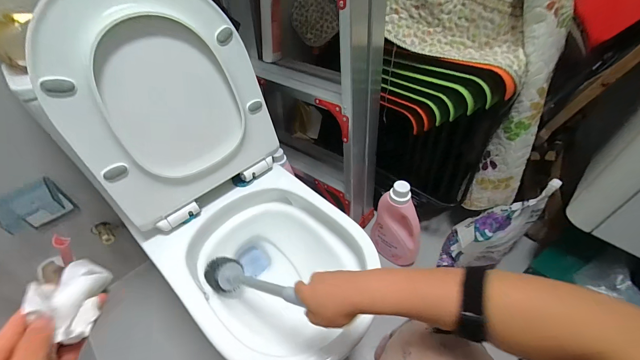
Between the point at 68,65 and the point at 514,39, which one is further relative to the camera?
the point at 514,39

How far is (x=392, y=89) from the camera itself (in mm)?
814

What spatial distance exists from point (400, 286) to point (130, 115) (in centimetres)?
52.5

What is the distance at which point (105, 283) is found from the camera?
29.6 cm

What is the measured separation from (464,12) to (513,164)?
1.318 feet

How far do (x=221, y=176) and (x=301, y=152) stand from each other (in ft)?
1.536

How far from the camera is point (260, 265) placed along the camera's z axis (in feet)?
2.628

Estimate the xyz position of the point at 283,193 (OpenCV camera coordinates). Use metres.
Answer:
(-0.093, 0.035, 0.708)

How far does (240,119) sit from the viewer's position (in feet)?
2.059

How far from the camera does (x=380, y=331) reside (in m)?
0.759

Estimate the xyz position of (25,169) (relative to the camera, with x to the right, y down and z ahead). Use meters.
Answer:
(-0.653, -0.023, 0.617)

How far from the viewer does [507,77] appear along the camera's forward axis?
60.3 cm

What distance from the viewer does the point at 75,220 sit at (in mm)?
754

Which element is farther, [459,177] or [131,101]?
[459,177]

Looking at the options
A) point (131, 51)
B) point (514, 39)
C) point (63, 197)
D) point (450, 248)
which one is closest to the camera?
point (131, 51)

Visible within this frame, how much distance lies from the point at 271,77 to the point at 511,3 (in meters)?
0.616

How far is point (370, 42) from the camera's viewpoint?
0.612 meters

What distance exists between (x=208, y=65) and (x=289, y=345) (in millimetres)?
557

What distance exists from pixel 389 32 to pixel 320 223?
1.687 ft

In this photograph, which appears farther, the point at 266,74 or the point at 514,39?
the point at 266,74

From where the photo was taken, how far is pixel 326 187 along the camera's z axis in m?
0.916

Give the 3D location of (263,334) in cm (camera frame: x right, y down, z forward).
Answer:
(-10.6, 28.7, 51.7)

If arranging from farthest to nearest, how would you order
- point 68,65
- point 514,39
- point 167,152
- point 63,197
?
point 63,197 > point 514,39 > point 167,152 > point 68,65
